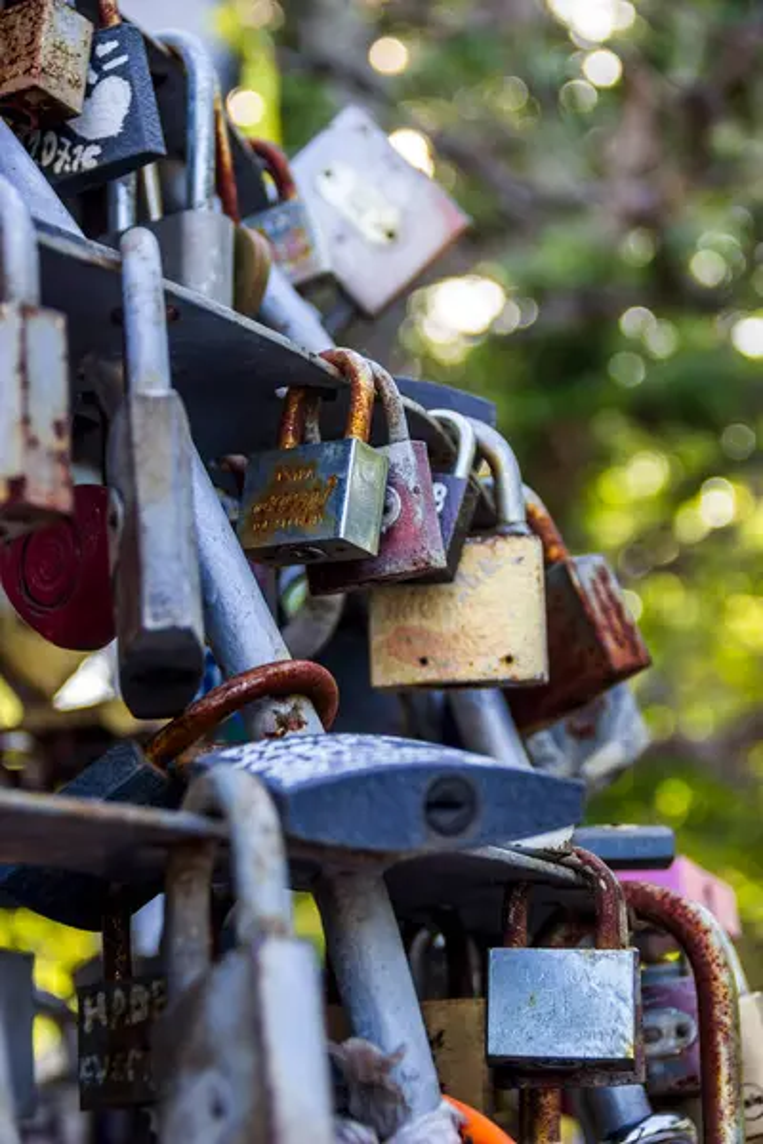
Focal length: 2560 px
Q1. Where along the depth axis is the rusty padlock seen at (577, 630), counting from the camera? Reply in plain English.
A1. The depth is 843mm.

Q2. What is the depth value of the padlock shackle seen at (245, 868)? Reply in plain English.
A2. The padlock shackle seen at (245, 868) sits about 533mm away.

Q3. Quick one: is the brass padlock seen at (472, 603) under 30mm wide? (Y/N)
A3. N

Q4. How far away does the brass padlock seen at (472, 603) sit from the point where this was shot? Reply in plain English.
A4. The brass padlock seen at (472, 603) sits about 733mm away.

Q5. Please tell me how long the silver padlock seen at (151, 508) is. Reply in plain English.
A5. close to 110mm

Q6. What's the camera depth reading for the silver padlock seen at (151, 508)? Reply in plain English.
A6. About 570mm from the camera.

